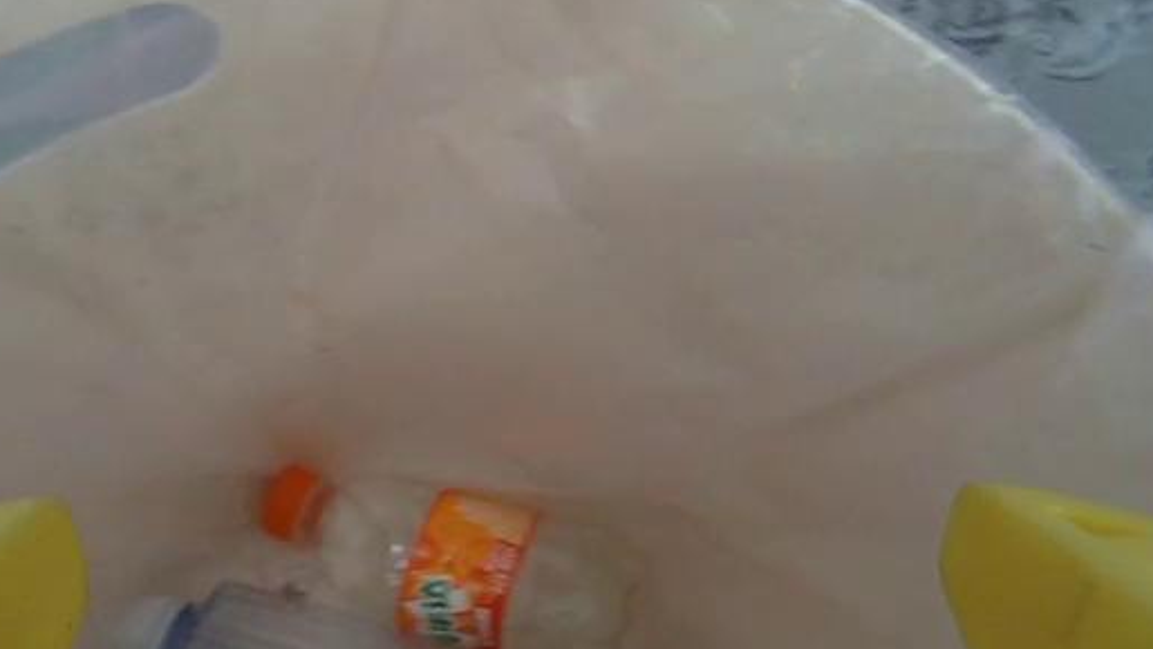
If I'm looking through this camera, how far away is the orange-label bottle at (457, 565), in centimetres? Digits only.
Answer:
33.5
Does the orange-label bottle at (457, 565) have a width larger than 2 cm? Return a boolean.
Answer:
true
